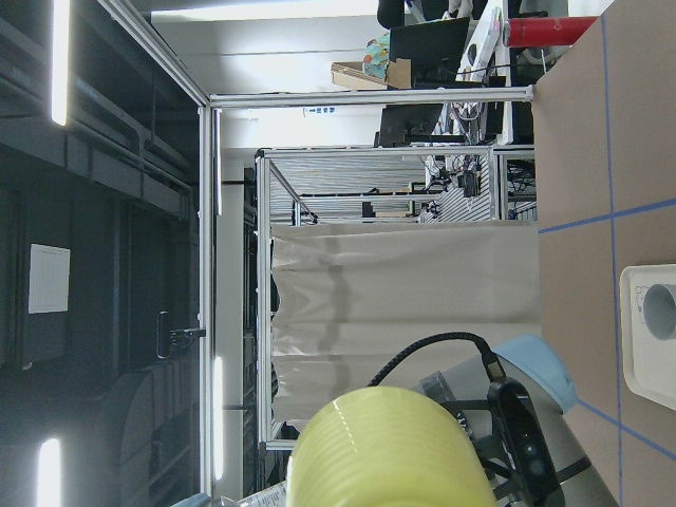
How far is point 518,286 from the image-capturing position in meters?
1.88

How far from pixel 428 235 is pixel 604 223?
962 mm

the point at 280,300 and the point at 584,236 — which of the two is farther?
the point at 280,300

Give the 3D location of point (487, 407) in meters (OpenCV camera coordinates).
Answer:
(0.110, 0.116, 0.364)

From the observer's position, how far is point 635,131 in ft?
2.79

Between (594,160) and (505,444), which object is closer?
(505,444)

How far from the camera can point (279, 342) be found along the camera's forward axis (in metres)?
1.97

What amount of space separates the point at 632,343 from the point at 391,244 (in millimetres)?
1121

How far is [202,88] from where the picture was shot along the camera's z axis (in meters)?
1.30

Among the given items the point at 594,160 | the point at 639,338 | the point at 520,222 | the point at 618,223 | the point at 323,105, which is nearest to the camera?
the point at 639,338

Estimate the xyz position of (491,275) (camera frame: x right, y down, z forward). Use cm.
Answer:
(59.1, 9.0, 189.3)

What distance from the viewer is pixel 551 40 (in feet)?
3.84

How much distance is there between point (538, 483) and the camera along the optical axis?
1.041 ft

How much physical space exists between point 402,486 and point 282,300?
71.23 inches

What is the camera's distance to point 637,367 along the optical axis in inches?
33.51

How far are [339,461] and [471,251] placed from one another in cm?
178.0

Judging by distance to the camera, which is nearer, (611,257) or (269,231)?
(611,257)

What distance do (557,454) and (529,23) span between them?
1.09m

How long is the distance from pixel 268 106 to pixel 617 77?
87.2 centimetres

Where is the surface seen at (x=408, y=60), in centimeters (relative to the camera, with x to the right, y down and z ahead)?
(30.0, -83.2, 212.2)

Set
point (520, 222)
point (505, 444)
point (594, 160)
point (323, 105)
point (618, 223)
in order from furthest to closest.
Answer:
point (520, 222)
point (323, 105)
point (594, 160)
point (618, 223)
point (505, 444)

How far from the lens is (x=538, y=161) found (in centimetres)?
132.0

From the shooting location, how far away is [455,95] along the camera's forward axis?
1338mm
